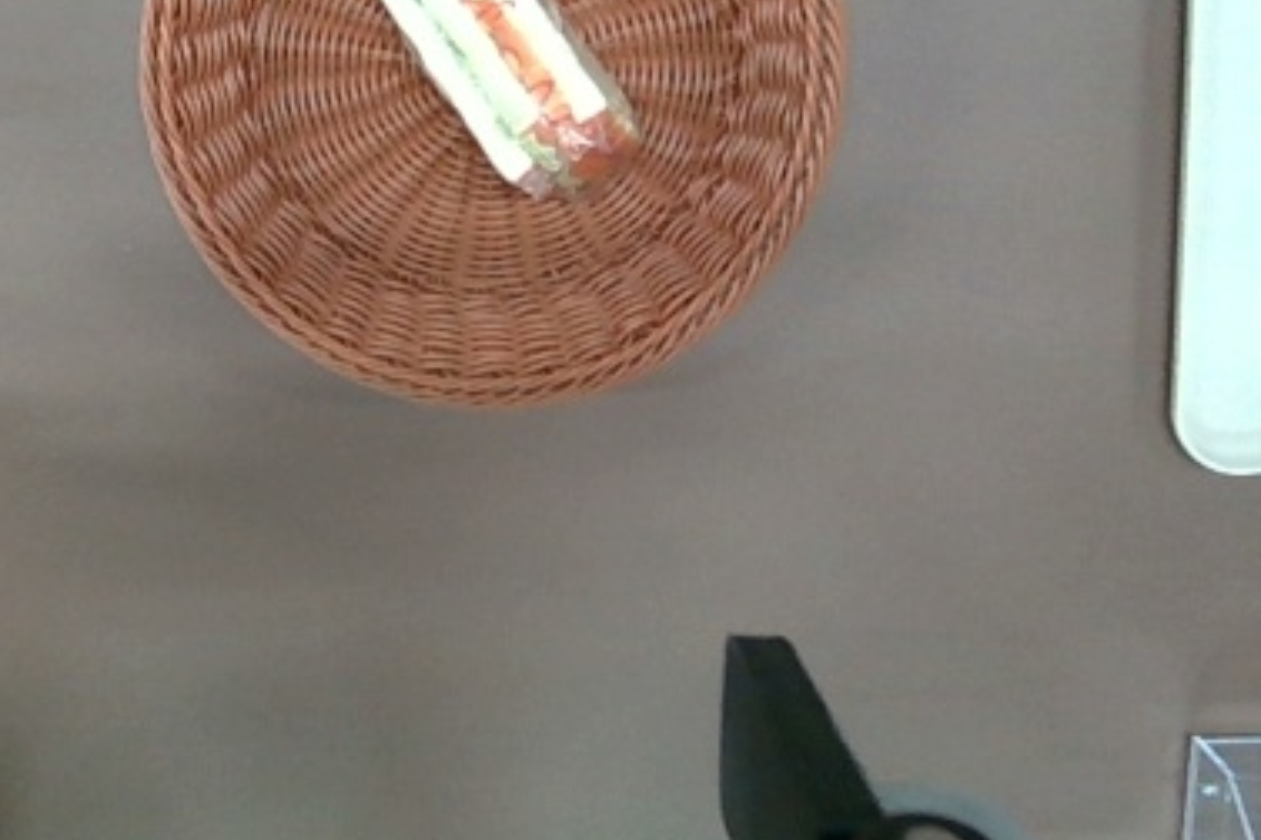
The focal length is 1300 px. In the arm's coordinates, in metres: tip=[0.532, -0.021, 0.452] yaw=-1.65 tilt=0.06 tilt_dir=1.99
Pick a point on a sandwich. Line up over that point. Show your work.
Sandwich: pixel (500, 41)
Where the gripper would land: (462, 168)
Error right in the image ~ 0.018 m
Error up in the image ~ 0.062 m
Image right, in the arm's axes = (cos(yaw), sin(yaw)) = (cos(-1.65), sin(-1.65)) = (-0.079, -0.997)
Image up, in the arm's axes = (-sin(yaw), cos(yaw)) = (0.997, -0.079)
Move = error right * image right + error up * image up = 0.018 * (-0.079, -0.997) + 0.062 * (0.997, -0.079) = (0.060, -0.023) m
New position = tip + move = (0.532, -0.021) + (0.060, -0.023) = (0.592, -0.044) m
Length of the move = sqrt(0.060**2 + (-0.023)**2) = 0.064 m
Lined up to begin with (within 0.02 m)? 0.064 >= 0.02, so no
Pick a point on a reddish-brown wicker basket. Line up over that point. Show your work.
Reddish-brown wicker basket: pixel (245, 165)
Where the gripper would land: (462, 168)
Error right in the image ~ -0.097 m
Error up in the image ~ 0.003 m
Image right, in the arm's axes = (cos(yaw), sin(yaw)) = (cos(-1.65), sin(-1.65)) = (-0.079, -0.997)
Image up, in the arm's axes = (-sin(yaw), cos(yaw)) = (0.997, -0.079)
Move = error right * image right + error up * image up = -0.097 * (-0.079, -0.997) + 0.003 * (0.997, -0.079) = (0.011, 0.096) m
New position = tip + move = (0.532, -0.021) + (0.011, 0.096) = (0.543, 0.075) m
Length of the move = sqrt(0.011**2 + 0.096**2) = 0.097 m
Lined up to begin with (within 0.02 m)? 0.097 >= 0.02, so no
